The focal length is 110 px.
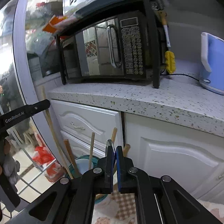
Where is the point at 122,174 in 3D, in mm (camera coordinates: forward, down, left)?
(72, 48, -8)

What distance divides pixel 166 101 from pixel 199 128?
0.10m

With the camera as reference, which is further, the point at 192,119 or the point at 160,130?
the point at 160,130

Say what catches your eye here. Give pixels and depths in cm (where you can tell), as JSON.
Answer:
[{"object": "cup", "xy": [81, 159], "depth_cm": 23.8}, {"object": "patterned cloth", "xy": [125, 205], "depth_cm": 22.2}, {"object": "metal spoon", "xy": [109, 144]}]

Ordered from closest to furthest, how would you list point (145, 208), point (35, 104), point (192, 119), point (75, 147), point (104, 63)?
point (145, 208) → point (35, 104) → point (192, 119) → point (104, 63) → point (75, 147)

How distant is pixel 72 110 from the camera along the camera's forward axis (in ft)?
1.41

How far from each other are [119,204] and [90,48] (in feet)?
1.85

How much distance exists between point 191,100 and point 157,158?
0.22m

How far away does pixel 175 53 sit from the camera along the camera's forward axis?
470 millimetres

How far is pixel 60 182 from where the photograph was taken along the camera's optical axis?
5.7cm

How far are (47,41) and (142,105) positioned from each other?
0.72m

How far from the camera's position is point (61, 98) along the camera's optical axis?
451 millimetres

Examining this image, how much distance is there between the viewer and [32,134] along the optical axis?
103.2 centimetres

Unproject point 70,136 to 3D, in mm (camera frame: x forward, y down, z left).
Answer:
(574, 141, 239)

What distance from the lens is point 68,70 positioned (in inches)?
20.42

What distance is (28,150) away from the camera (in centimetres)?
115.7

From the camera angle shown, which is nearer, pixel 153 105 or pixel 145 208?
pixel 145 208

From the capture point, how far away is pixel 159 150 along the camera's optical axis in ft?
0.97
